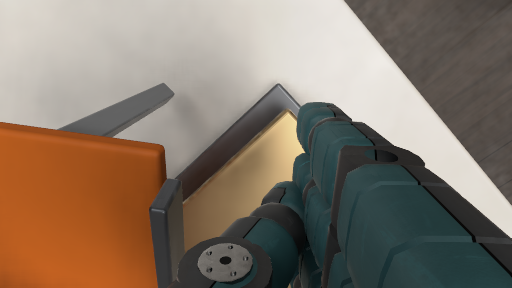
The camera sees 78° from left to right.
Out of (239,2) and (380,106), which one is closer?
(239,2)

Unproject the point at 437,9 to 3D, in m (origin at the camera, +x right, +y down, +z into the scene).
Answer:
(0.636, -0.471, 1.118)

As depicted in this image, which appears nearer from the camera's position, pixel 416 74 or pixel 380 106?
pixel 380 106

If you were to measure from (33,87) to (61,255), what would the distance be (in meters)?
0.239

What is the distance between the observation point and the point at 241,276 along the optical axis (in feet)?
0.326

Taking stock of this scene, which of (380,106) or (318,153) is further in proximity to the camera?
(380,106)

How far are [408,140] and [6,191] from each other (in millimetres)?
338

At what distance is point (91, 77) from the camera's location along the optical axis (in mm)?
345

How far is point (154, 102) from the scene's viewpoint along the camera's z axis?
265mm

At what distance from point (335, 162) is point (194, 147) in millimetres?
273

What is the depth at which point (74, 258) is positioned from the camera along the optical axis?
201 mm

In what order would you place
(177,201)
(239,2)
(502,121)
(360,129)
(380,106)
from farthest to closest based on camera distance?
1. (502,121)
2. (380,106)
3. (239,2)
4. (177,201)
5. (360,129)

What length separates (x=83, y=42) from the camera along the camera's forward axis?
33.2cm

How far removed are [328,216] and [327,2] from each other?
0.242 m

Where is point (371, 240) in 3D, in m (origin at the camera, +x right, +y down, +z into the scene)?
(0.024, 0.020, 0.068)

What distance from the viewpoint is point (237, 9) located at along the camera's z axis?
30.6cm

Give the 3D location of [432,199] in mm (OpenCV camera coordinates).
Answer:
(39, 12, 70)

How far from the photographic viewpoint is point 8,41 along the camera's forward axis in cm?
34.0

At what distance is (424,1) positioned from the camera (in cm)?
111.3

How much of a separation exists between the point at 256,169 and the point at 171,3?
0.181 metres

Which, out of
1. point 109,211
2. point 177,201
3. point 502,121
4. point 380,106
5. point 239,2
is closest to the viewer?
point 177,201

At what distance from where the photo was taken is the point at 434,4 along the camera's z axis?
1.113 meters

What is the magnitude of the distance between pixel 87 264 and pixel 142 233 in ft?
0.178
